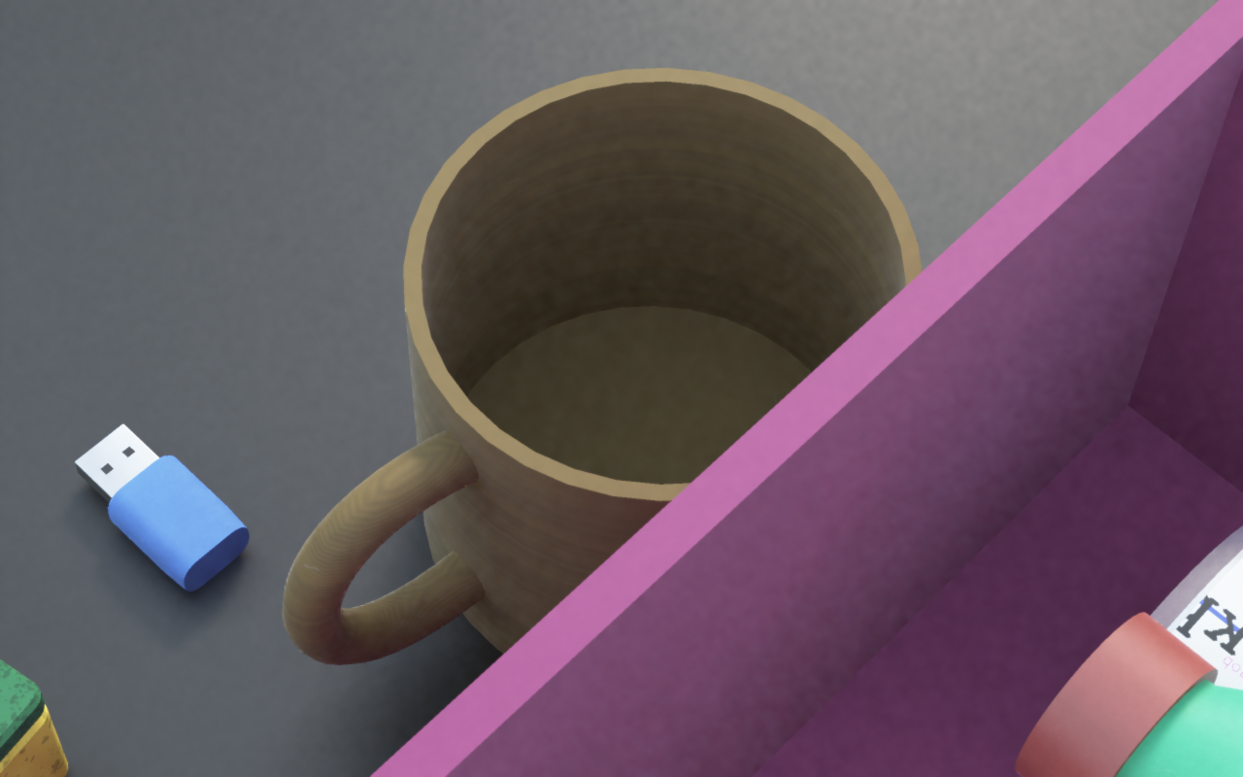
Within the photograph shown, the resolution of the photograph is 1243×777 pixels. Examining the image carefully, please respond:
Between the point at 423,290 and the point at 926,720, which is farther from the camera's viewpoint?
the point at 926,720

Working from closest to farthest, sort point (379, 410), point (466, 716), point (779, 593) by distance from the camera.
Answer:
point (466, 716), point (779, 593), point (379, 410)

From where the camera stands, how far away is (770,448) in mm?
389

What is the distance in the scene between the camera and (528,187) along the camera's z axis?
1.618 feet

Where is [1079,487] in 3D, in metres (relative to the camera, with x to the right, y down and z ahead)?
(0.087, 0.019, 0.522)

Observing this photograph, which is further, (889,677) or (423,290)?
(889,677)

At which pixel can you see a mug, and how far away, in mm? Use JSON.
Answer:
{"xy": [598, 338], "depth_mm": 536}

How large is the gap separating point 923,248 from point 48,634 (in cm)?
18.9

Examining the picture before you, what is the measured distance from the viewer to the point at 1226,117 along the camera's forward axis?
0.45 meters

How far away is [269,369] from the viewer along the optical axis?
21.09 inches

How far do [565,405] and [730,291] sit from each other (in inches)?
1.53

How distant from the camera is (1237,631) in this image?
42.4cm

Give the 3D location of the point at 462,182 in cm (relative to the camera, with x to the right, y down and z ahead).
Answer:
(-2.7, -3.6, 47.2)

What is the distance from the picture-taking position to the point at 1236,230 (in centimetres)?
47.0

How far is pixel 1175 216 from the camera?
0.47 meters

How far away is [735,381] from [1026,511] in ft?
0.20

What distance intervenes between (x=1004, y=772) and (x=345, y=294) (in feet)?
0.53

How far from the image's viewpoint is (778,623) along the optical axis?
1.440 ft
